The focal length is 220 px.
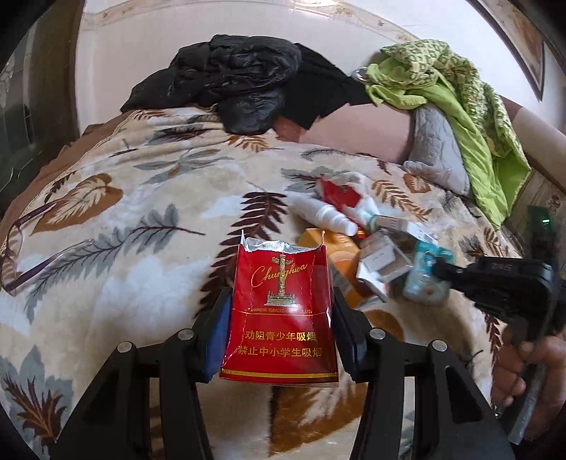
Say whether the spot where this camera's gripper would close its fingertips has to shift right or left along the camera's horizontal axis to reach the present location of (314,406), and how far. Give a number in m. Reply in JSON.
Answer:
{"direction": "right", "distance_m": 0.023}

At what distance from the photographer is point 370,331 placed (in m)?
0.076

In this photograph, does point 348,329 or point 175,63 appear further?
point 175,63

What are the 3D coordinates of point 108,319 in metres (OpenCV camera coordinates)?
(-0.142, 0.068, 0.126)

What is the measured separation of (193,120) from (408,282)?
55.8cm

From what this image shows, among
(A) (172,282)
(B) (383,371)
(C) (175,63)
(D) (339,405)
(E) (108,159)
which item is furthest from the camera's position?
(C) (175,63)

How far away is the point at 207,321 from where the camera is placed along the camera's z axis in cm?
8.4

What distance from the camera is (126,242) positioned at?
179 mm

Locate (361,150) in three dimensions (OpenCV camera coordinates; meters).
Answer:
(0.249, -0.268, 0.619)

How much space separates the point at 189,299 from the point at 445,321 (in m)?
0.283

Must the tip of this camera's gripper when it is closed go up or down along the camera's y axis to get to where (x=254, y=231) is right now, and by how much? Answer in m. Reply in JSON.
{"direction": "up", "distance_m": 0.040}

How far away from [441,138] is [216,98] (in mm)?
686

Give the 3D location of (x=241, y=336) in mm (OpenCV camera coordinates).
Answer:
(-19, 47, 93)

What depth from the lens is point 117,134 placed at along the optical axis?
0.371 m

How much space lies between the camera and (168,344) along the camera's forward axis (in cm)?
6.7

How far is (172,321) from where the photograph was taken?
5.82 inches

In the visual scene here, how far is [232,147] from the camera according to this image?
0.411 meters

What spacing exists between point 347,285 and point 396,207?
0.259 meters

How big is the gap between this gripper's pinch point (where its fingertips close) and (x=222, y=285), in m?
0.079

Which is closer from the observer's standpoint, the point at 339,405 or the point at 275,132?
the point at 339,405

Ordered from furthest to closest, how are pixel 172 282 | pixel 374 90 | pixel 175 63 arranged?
1. pixel 374 90
2. pixel 175 63
3. pixel 172 282

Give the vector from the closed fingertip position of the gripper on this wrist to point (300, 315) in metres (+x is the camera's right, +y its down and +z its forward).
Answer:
(0.009, 0.004, -0.029)

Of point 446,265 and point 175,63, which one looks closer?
point 446,265

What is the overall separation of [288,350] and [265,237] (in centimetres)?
16.8

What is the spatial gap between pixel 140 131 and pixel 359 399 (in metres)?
0.601

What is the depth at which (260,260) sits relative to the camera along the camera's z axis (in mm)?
120

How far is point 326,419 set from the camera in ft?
0.369
